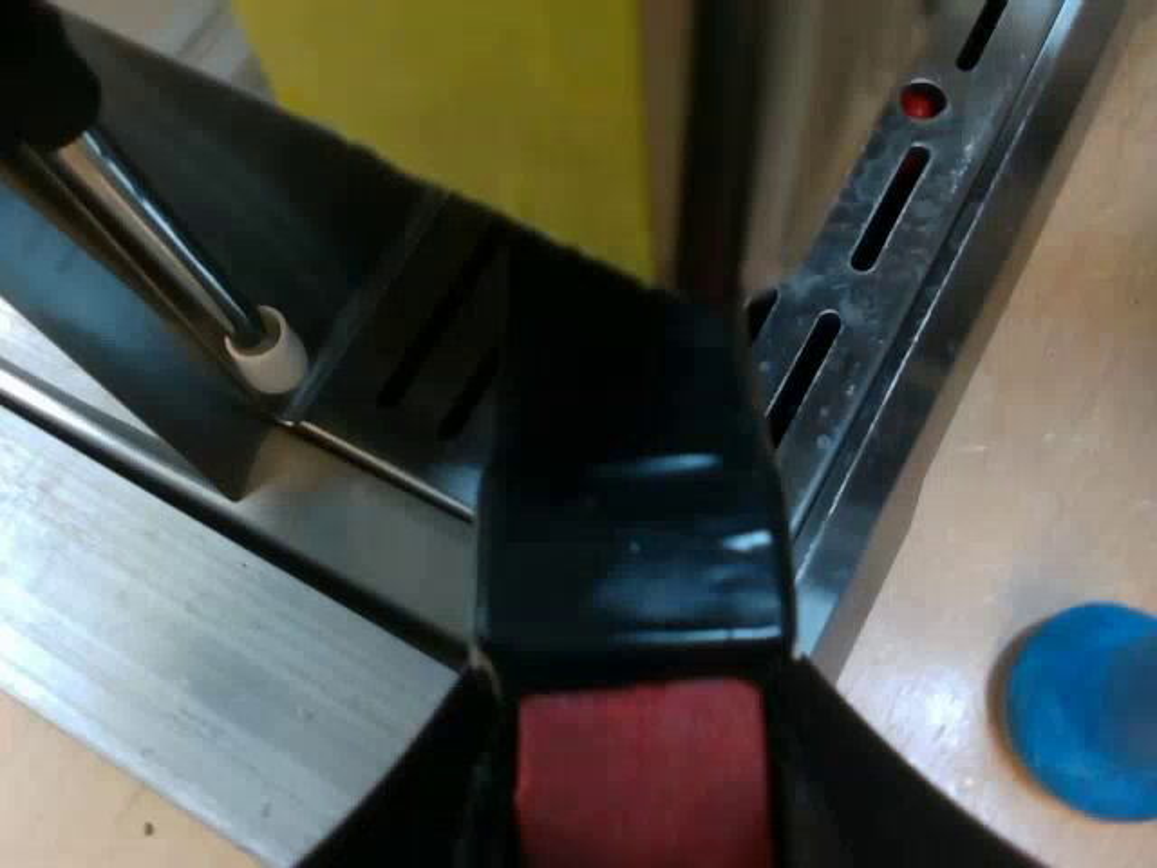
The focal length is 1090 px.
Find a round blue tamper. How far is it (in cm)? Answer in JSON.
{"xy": [1083, 709], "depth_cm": 25.1}
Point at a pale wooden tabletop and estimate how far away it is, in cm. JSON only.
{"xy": [1011, 507], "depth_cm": 28.8}
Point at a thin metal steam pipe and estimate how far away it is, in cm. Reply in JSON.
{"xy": [161, 245], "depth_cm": 18.0}
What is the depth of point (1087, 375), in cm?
30.0
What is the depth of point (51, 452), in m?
0.251
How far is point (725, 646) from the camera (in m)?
0.084
